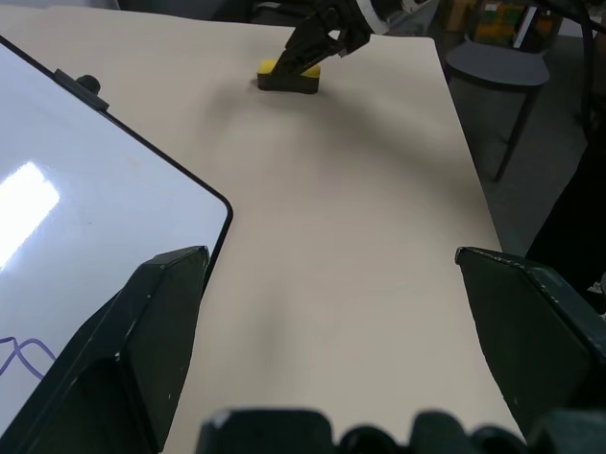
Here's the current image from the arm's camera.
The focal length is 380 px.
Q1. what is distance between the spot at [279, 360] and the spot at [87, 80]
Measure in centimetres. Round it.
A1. approximately 22 centimetres

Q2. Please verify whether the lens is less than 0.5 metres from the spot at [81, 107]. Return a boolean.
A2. true

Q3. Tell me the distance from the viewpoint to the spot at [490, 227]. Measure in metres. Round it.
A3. approximately 0.30 metres

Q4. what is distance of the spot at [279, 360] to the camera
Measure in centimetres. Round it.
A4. approximately 21 centimetres

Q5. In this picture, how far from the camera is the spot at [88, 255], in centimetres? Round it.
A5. approximately 20 centimetres

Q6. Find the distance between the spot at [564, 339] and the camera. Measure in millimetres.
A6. approximately 63 millimetres

